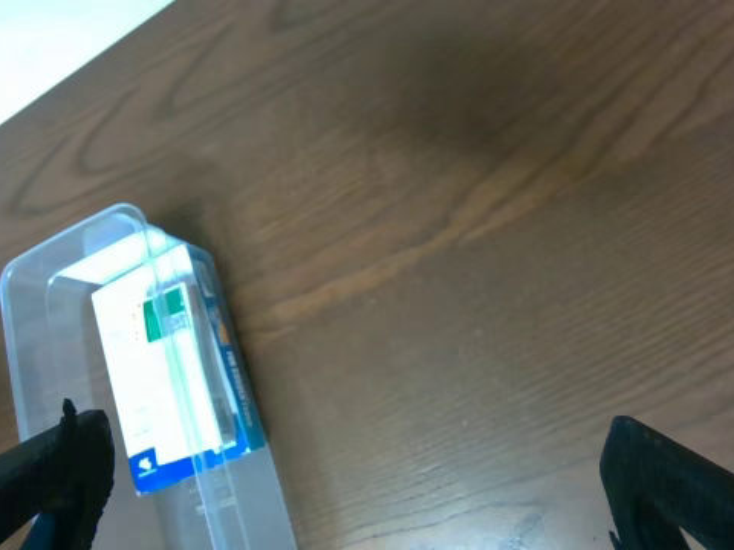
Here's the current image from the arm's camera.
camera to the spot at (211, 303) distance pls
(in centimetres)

It's 38 centimetres away.

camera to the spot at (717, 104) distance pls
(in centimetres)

It's 33 centimetres away.

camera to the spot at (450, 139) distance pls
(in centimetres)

It's 37 centimetres away.

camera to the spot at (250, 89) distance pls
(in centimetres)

It's 43 centimetres away.

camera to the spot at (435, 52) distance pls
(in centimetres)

It's 39 centimetres away.

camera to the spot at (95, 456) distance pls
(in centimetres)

It's 9 centimetres away.

